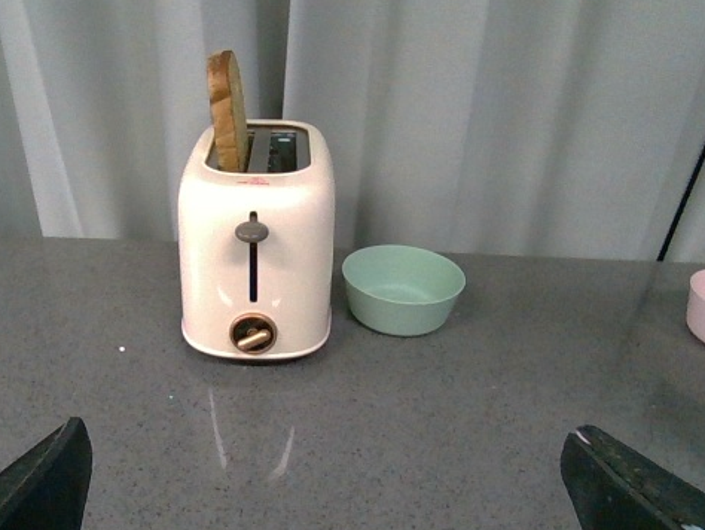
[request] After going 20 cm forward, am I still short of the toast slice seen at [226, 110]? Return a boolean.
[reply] true
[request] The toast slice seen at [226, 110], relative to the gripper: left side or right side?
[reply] Left, as far as I can tell.
